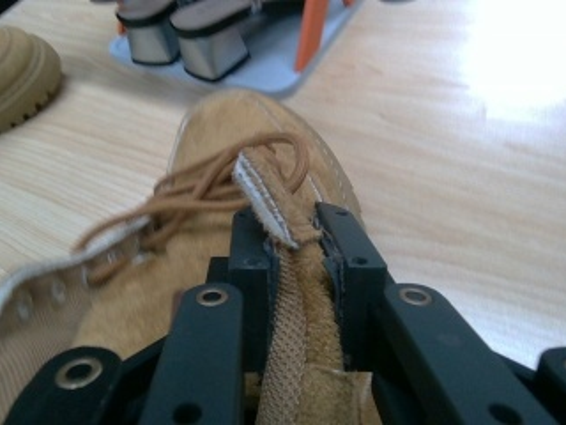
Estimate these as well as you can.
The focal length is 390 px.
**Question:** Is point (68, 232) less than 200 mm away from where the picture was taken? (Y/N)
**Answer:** N

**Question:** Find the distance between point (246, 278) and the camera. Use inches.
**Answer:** About 3.1 in from the camera.

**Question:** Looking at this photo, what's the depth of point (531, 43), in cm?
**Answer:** Maybe 33.6 cm.

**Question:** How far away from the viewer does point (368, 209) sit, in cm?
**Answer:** That's 27.1 cm.

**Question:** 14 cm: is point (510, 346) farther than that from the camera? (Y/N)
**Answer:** Y

